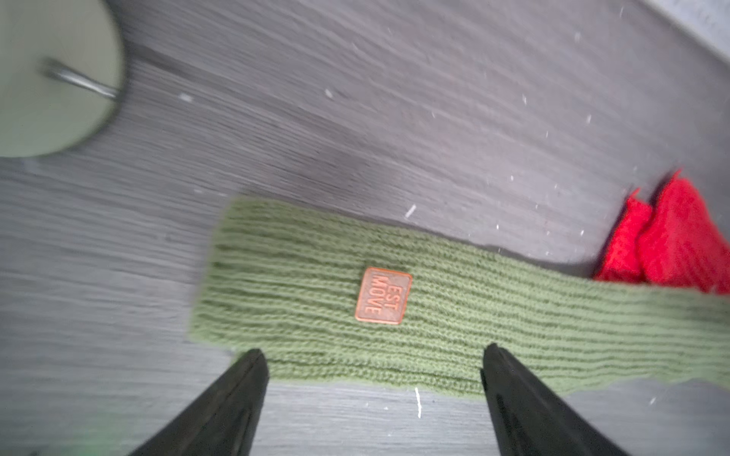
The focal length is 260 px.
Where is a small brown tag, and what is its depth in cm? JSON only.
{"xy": [386, 285], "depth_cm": 15.7}
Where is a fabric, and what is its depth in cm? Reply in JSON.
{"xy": [591, 333], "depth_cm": 22.3}
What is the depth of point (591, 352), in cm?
22.8
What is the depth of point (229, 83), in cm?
12.7
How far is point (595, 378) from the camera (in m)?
0.24
